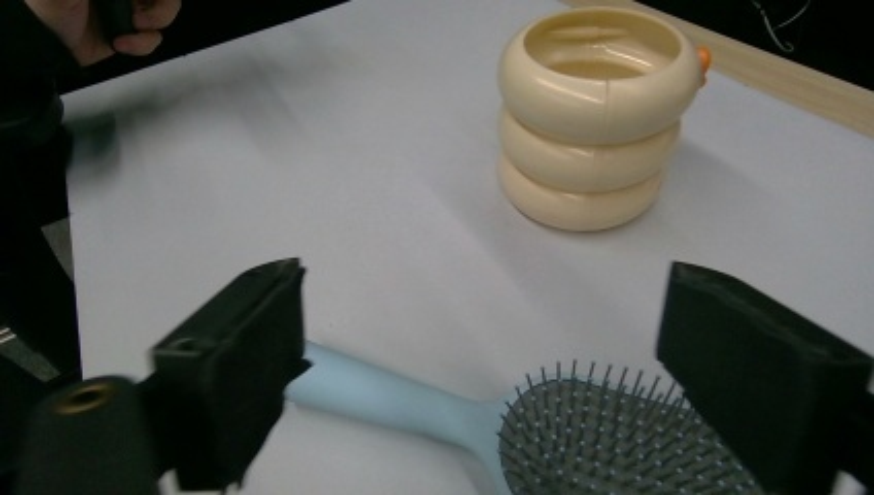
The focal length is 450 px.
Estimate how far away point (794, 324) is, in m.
0.070
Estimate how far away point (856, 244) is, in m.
0.251
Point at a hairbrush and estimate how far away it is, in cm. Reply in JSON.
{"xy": [590, 432], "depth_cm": 18.1}
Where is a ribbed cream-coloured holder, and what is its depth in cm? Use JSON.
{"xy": [604, 87], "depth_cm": 20.6}
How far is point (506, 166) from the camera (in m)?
0.280
